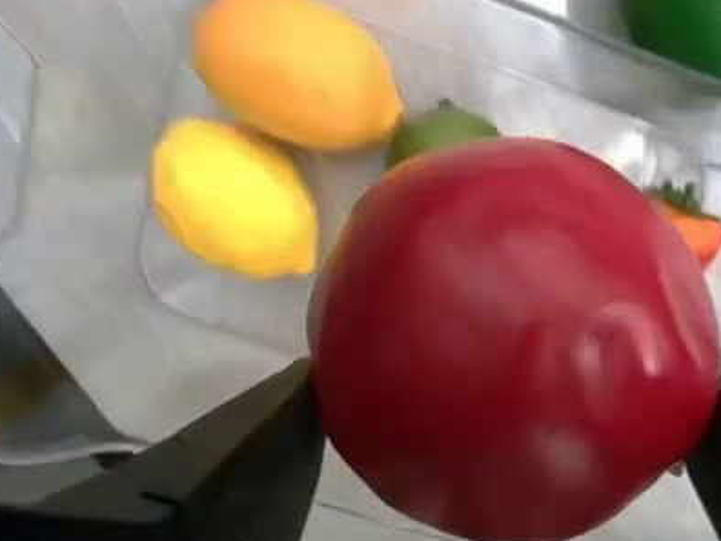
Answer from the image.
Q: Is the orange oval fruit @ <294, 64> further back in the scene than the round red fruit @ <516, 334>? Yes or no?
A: Yes.
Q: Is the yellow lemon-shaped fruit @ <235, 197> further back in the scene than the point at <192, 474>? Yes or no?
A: Yes.
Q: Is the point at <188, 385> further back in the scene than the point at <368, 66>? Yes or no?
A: Yes.
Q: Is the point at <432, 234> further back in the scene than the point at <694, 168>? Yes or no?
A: No.
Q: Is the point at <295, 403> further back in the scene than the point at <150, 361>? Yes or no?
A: No.
